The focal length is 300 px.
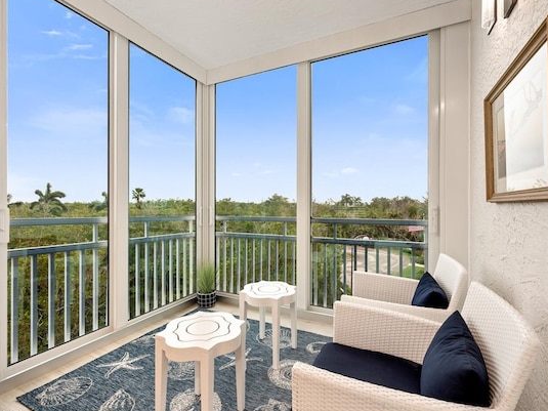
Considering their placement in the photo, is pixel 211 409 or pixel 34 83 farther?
pixel 34 83

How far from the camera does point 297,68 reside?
301 centimetres

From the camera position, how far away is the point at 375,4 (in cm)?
238

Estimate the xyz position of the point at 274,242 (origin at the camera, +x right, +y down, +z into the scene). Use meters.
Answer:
(0.00, 0.41, 3.27)

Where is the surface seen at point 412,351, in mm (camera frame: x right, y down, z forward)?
(650, 685, 1370)

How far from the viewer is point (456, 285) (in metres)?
1.56

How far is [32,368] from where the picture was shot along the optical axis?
6.26 feet

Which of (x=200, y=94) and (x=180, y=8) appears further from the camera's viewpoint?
(x=200, y=94)

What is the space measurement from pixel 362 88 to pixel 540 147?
73.9 inches

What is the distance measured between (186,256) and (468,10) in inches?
135

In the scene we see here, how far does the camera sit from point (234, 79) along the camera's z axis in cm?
336

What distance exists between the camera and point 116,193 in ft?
8.20

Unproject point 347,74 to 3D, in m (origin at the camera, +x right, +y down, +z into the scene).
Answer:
(0.70, -1.24, 2.83)

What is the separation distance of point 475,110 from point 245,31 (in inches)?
80.0

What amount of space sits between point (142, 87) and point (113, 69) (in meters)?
0.34

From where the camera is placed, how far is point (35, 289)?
2.08 meters

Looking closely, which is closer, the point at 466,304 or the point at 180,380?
the point at 466,304

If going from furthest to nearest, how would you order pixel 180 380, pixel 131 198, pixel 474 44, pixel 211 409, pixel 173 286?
1. pixel 173 286
2. pixel 131 198
3. pixel 474 44
4. pixel 180 380
5. pixel 211 409

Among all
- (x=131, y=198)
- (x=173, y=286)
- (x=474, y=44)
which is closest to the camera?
(x=474, y=44)

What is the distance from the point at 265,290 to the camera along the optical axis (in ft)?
7.37

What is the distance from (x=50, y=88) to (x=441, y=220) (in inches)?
123

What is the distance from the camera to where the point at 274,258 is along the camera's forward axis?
10.8 feet

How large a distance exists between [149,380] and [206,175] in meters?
2.19
